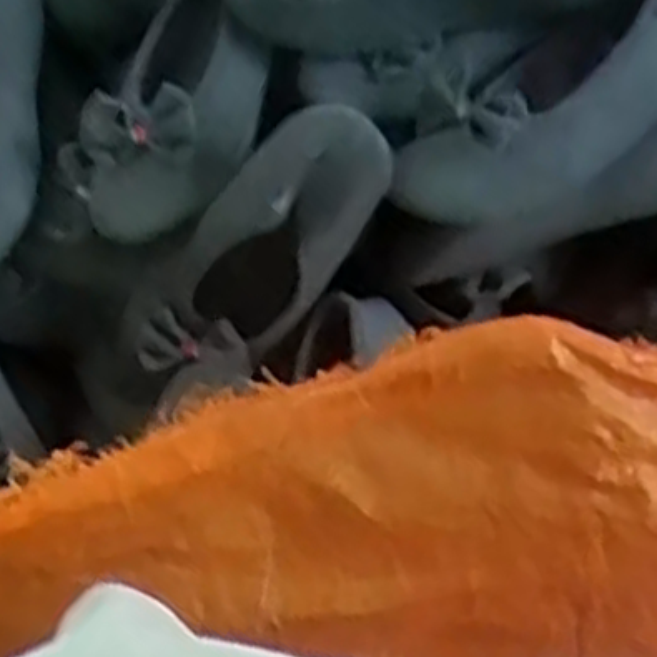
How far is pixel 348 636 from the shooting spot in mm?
663

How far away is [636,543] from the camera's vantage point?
62.7 cm

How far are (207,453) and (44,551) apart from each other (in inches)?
5.24

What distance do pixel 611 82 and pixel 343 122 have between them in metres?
0.20

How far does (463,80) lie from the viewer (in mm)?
736

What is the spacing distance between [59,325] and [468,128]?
0.31m

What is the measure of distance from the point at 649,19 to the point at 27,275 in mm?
437

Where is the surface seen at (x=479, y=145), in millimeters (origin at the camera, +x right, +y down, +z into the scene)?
(88, -106, 703)

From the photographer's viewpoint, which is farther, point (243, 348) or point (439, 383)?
point (243, 348)

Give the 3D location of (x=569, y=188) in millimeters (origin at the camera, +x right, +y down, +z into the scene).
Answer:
(150, -87, 749)

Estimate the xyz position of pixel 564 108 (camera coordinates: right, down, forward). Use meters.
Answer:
(0.148, -0.137, 0.758)

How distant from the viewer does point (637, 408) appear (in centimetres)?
60.2

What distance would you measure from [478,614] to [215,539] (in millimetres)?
152

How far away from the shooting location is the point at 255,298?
75.4 centimetres

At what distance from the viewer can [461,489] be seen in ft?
2.06

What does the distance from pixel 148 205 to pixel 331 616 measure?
288mm

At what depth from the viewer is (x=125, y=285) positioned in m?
0.80

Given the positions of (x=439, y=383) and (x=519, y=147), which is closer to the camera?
(x=439, y=383)

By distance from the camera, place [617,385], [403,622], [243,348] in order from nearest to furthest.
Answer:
[617,385] < [403,622] < [243,348]

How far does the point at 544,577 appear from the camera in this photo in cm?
64.2

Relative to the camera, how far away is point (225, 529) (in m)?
0.65

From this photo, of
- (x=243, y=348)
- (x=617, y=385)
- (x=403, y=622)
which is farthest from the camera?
(x=243, y=348)

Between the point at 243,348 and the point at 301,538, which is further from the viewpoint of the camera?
the point at 243,348
